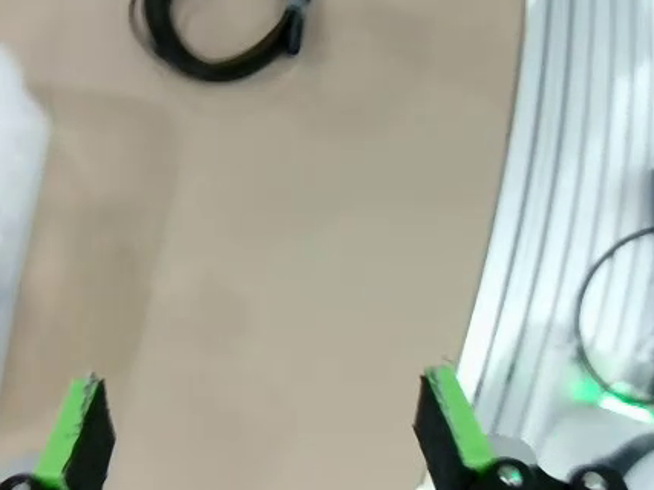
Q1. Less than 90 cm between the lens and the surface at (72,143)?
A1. Yes

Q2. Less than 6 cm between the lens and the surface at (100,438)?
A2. No

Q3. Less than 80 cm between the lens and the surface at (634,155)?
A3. Yes

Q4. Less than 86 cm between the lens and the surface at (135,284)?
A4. Yes

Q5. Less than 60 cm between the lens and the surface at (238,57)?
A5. Yes

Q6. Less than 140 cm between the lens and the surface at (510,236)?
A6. Yes

